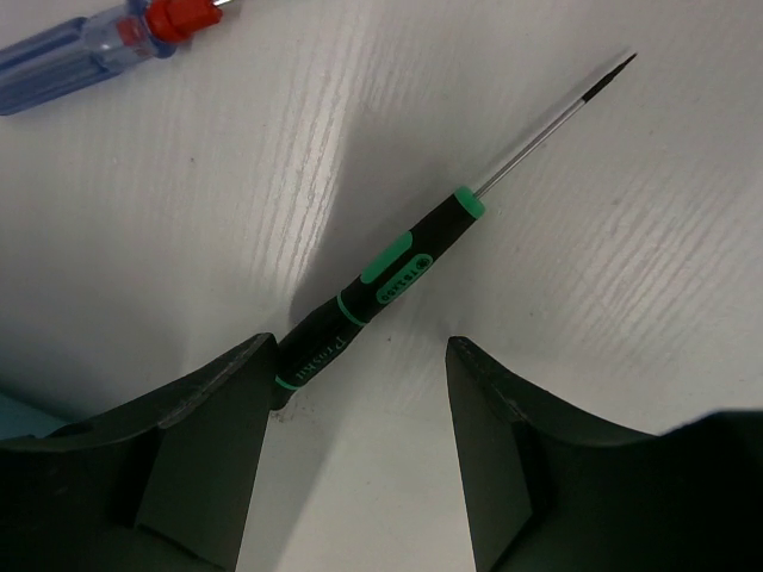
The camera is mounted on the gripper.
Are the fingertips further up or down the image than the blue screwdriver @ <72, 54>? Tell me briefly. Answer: In the image, the fingertips appear further down.
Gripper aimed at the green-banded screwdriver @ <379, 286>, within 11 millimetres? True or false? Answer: False.
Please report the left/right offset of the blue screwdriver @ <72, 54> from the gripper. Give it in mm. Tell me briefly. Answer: Just about 75 millimetres to the left.
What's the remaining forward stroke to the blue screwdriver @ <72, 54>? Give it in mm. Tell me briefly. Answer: Close to 44 millimetres.
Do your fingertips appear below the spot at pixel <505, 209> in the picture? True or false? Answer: True.
